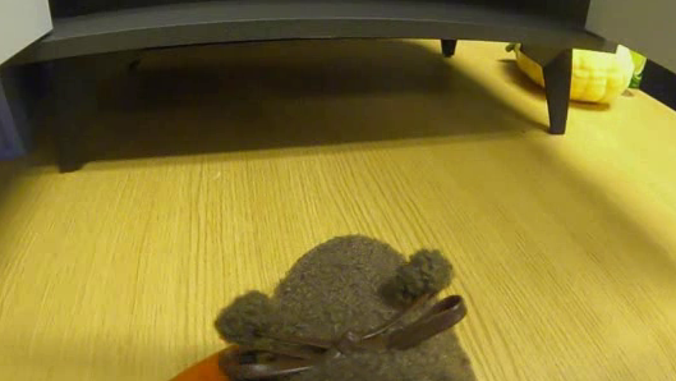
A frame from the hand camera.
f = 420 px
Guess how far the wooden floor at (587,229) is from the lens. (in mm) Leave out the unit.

268

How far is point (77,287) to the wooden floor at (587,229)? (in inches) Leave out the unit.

13.6

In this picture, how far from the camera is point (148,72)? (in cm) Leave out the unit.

45.3

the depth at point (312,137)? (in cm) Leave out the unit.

34.6

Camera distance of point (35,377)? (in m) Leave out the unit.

0.143

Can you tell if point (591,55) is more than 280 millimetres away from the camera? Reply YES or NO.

YES

